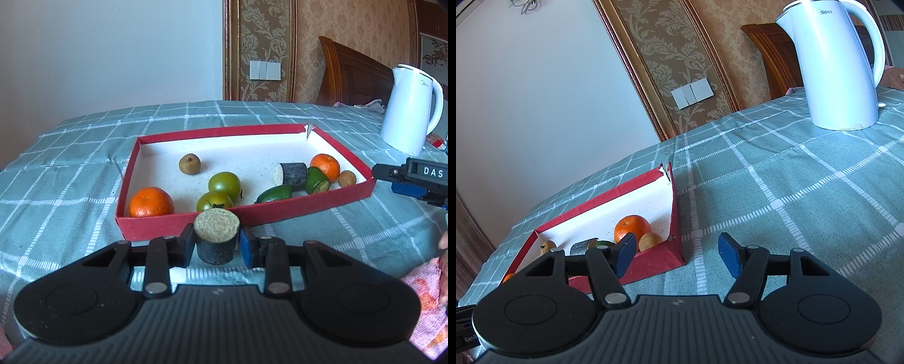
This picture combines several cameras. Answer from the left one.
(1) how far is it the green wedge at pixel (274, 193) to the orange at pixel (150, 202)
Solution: 0.122 m.
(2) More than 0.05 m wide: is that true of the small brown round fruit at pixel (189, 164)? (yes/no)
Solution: No.
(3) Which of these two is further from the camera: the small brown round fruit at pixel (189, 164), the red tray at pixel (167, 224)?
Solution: The small brown round fruit.
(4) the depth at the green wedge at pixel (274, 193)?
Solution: 0.207 m.
